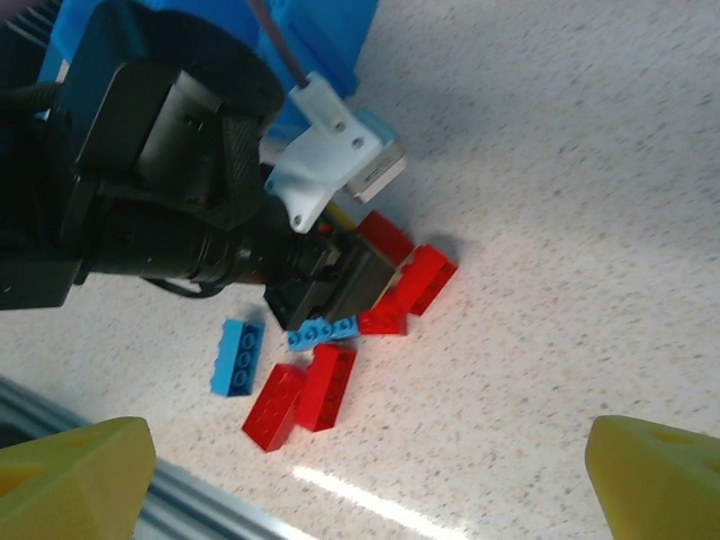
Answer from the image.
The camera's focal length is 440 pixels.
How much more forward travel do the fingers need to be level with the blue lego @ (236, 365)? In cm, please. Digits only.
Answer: 23.2
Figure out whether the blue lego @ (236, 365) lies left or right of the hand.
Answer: left
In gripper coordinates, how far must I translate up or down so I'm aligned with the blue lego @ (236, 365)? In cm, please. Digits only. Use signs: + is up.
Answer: -16.2
